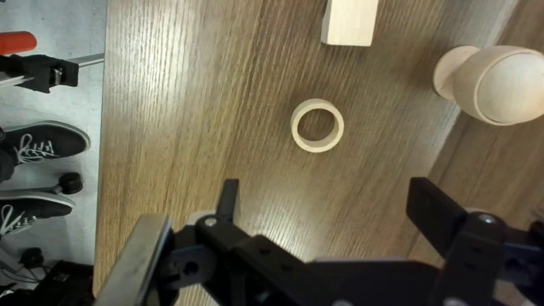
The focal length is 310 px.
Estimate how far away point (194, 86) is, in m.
0.241
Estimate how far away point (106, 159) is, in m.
0.265
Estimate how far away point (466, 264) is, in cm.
8.0
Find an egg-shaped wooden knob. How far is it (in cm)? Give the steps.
Position in the image: (488, 79)
Edges: (488, 47), (488, 123)
Apparent span = 123 - 47 = 76 px
True span ≈ 4.6 cm
Depth = focal length * true span / apparent span = 310 * 4.6 / 76 = 18.8 cm
